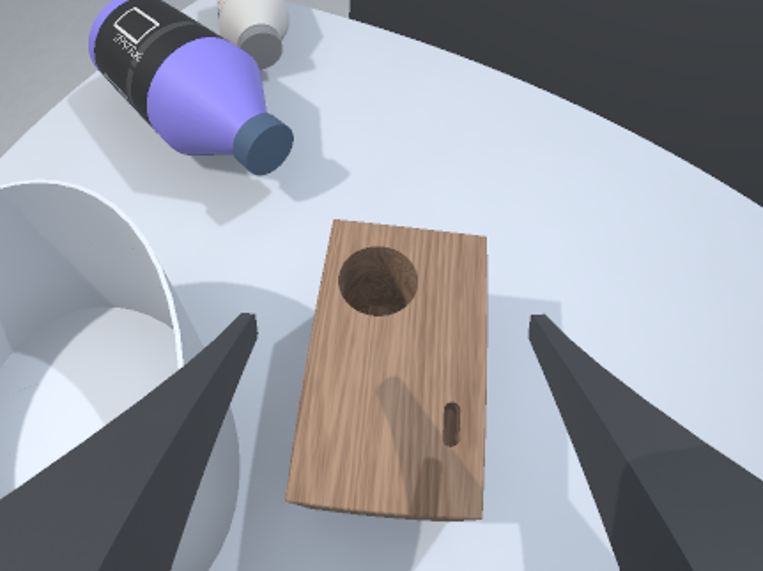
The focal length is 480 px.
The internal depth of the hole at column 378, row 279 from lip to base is 0.05 m.
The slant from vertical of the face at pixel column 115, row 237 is 4°.
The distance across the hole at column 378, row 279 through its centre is 0.03 m.
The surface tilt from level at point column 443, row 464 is 0°.
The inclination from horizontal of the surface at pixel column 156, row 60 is 30°.
